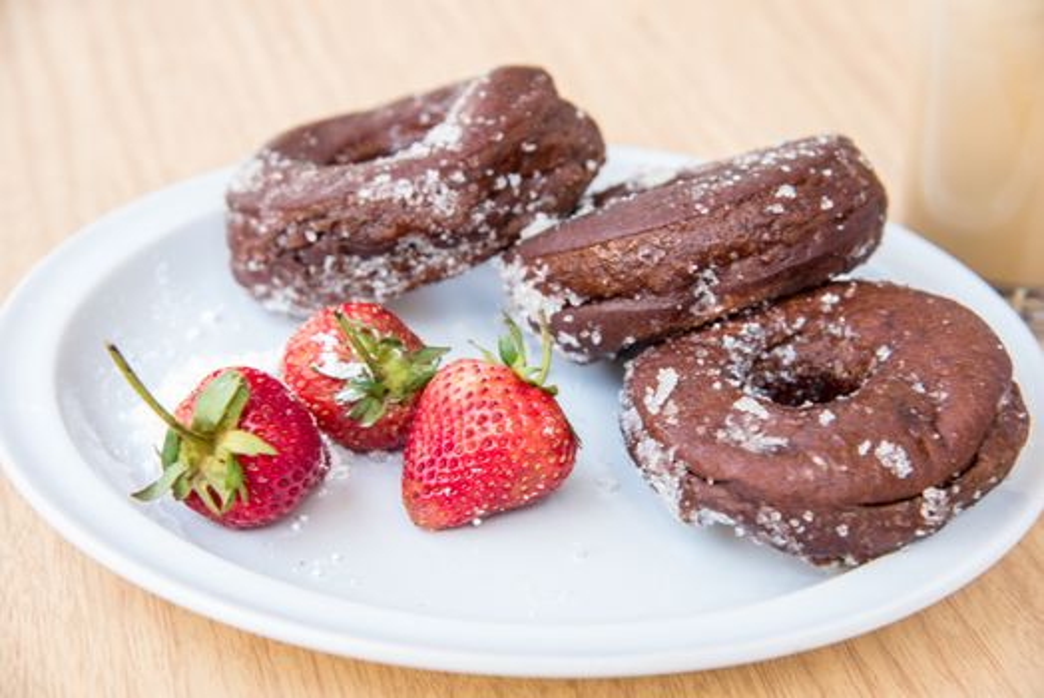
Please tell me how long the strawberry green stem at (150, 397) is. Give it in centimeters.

2.5 centimetres.

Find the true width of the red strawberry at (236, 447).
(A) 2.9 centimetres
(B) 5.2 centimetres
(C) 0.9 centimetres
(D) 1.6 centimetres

A

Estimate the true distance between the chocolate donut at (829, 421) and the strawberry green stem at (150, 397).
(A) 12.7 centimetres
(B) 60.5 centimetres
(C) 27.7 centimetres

A

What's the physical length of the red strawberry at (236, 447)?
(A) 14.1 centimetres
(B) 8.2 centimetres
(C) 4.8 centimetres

C

